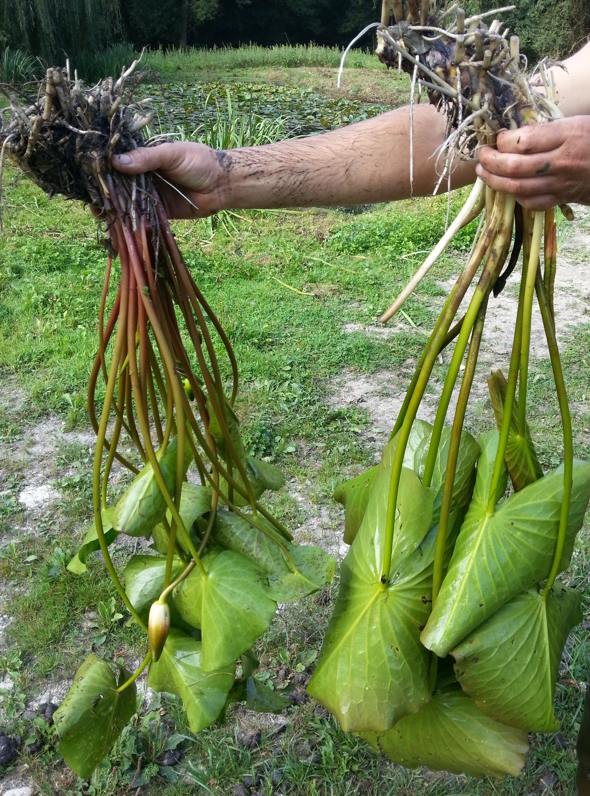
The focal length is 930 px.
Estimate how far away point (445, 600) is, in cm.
85.3
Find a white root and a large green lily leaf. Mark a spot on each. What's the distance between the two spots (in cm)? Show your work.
White root: pixel (435, 252), depth: about 87.5 cm
Large green lily leaf: pixel (381, 615), depth: about 87.2 cm
Gap in the image plane: about 34.6 cm
Depth gap = 87.5 - 87.2 = 0.3 cm
Straight-line distance = sqrt(gap in the image plane^2 + depth gap^2) = sqrt(34.6^2 + 0.3^2) = 34.6 cm
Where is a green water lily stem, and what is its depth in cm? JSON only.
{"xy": [452, 463], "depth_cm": 83.8}
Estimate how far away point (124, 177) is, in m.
0.851
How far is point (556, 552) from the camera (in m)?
0.864
